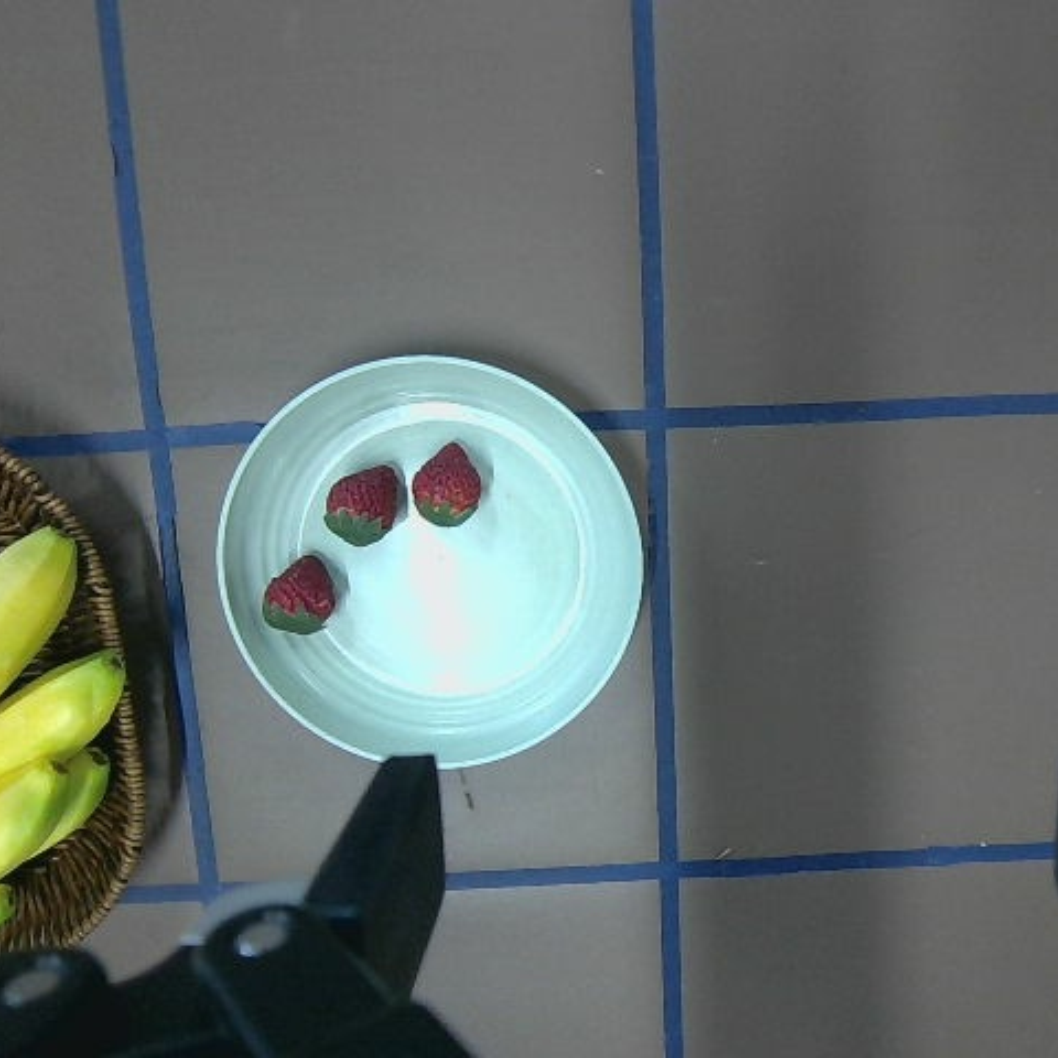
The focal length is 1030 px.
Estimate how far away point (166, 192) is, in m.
0.47
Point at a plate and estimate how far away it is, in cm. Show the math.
Location: (534, 598)
Edge pixels: (219, 534), (641, 588)
Span in pixels = √((641 - 219)² + (588 - 534)²) = 425 px
Real span ≈ 19.8 cm
Distance from the camera = focal length · real span / span in pixels = 1030 · 19.8 / 425 = 48.0 cm
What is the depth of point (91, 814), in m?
0.51
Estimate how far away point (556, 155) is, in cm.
47.7
